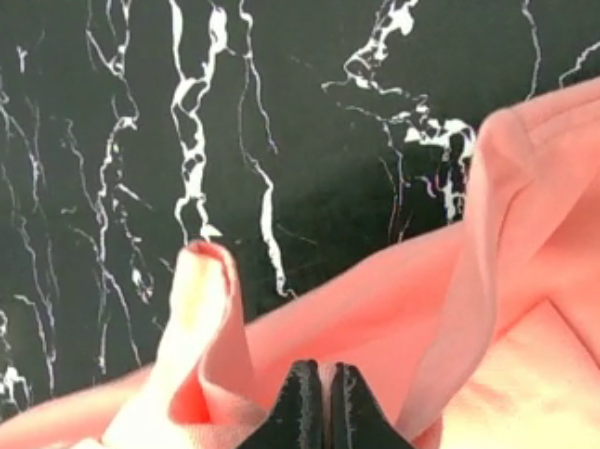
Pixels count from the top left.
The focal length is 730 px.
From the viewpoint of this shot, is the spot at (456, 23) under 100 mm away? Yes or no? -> No.
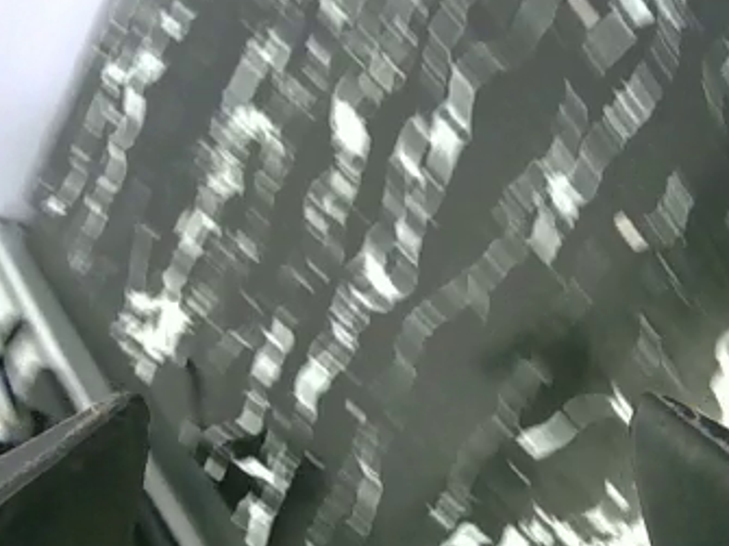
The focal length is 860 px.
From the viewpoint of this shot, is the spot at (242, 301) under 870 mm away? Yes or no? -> Yes.
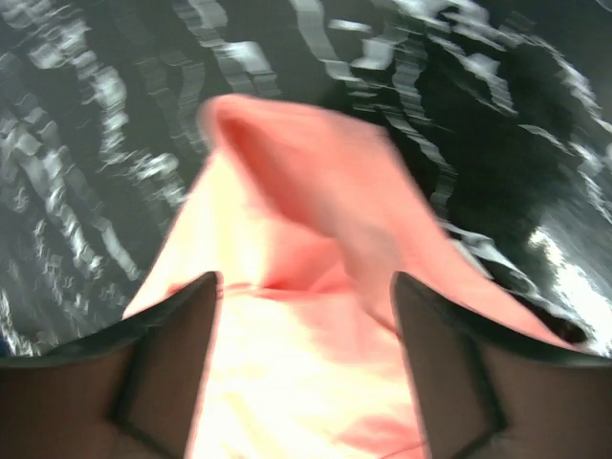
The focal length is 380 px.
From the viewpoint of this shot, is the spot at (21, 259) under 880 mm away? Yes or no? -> Yes.
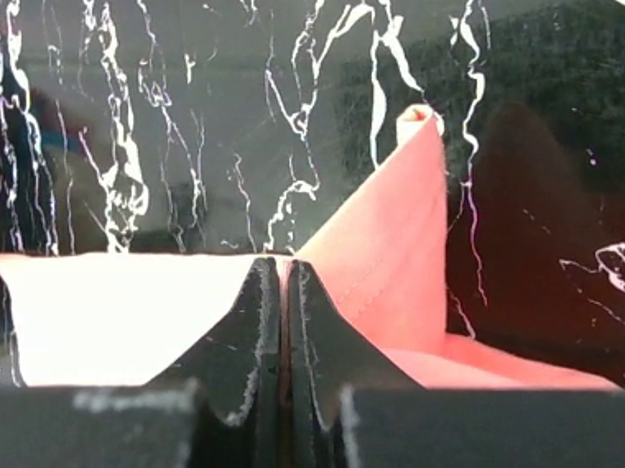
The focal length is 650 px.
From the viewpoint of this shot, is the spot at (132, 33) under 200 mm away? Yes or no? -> No.
